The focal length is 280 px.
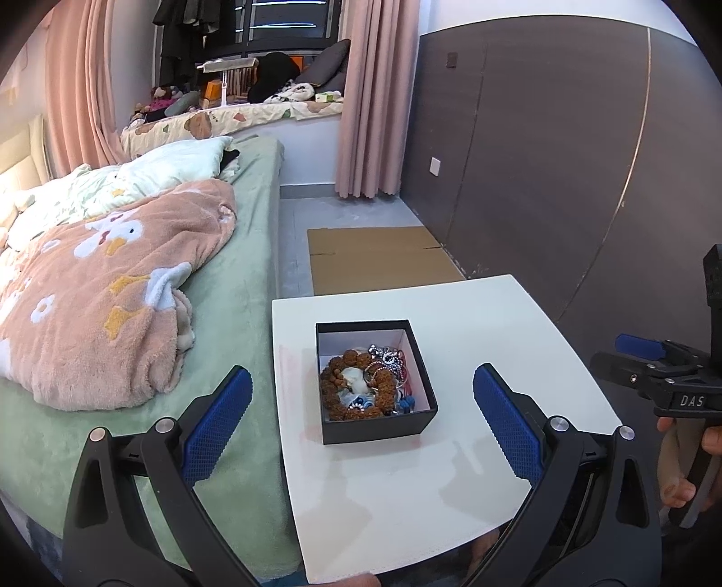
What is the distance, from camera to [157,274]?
1.059 ft

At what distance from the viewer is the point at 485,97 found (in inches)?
34.64

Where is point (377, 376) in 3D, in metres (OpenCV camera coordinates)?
(0.018, 0.092, 0.283)

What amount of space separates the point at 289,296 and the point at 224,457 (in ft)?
2.865

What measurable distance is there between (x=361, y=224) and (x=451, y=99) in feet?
2.857

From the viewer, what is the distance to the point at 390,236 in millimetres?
1480

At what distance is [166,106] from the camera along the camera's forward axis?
146.1 cm

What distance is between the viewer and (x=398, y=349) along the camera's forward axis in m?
0.334

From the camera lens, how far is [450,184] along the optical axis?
50.41 inches

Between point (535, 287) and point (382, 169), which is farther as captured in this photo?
point (382, 169)

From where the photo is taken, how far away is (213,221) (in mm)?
521

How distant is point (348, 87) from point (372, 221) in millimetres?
836

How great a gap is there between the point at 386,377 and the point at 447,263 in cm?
114.6

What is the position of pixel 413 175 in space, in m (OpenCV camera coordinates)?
(0.336, -0.734, 1.666)

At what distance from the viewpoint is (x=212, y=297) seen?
1.294ft

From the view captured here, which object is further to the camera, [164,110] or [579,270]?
[164,110]

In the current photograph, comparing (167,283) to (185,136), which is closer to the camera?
(167,283)
